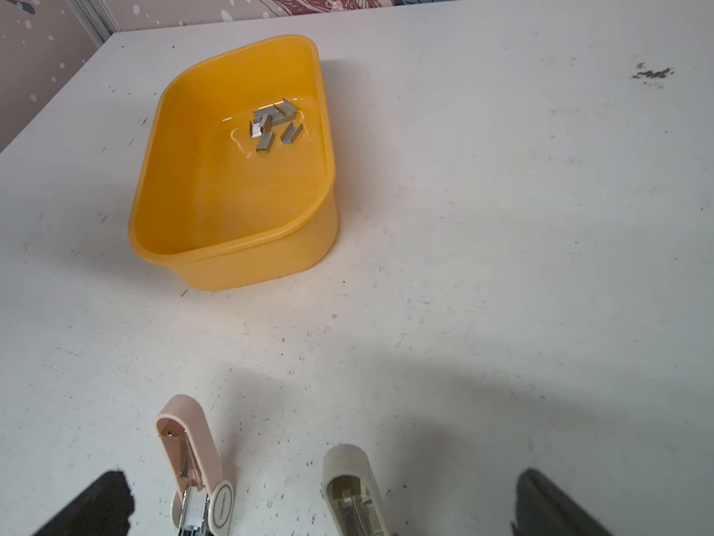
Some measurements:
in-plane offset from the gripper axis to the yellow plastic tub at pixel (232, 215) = 8.0 centimeters left, then 3.9 centimeters down
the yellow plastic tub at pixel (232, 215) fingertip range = 30.3 centimeters
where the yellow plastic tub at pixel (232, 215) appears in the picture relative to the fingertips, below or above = above
